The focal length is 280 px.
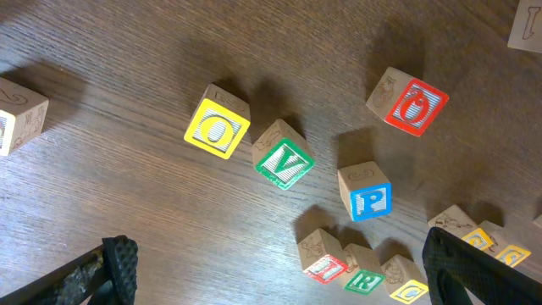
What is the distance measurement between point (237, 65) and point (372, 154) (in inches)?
4.84

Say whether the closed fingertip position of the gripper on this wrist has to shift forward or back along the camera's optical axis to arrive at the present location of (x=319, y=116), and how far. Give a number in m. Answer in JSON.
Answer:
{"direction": "forward", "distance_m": 0.101}

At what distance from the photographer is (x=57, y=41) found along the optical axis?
15.9 cm

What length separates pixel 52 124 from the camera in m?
0.183

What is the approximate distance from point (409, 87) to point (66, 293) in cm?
17.5

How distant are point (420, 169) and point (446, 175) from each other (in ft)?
0.090

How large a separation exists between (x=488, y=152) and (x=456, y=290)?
203 millimetres

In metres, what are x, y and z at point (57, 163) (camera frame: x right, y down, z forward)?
(-0.156, 0.007, 0.198)

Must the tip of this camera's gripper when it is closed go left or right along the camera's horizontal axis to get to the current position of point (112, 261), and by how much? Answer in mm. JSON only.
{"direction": "left", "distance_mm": 44}

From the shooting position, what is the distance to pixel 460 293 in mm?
73

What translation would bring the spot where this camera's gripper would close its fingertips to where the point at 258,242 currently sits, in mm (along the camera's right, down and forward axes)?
(-11, 49, 159)

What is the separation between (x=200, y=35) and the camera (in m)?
0.164

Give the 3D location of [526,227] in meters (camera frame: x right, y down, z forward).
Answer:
(0.258, 0.075, 0.275)

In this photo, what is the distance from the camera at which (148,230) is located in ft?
0.775

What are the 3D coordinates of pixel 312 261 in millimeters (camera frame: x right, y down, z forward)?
(35, 92, 232)

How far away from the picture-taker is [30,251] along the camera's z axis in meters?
0.237

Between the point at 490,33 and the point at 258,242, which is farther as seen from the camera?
the point at 258,242

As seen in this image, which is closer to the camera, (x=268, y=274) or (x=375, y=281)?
(x=375, y=281)

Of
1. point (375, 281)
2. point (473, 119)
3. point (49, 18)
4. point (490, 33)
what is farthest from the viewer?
point (375, 281)

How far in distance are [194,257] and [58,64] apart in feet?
0.614

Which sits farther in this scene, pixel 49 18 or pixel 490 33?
pixel 490 33

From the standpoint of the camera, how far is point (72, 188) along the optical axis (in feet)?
0.686

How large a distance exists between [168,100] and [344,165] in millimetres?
139

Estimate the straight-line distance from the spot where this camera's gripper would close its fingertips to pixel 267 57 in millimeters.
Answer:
122

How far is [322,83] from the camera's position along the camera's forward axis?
0.185m

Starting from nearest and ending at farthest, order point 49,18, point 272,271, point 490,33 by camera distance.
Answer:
1. point 49,18
2. point 490,33
3. point 272,271

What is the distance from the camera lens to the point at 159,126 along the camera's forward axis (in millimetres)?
191
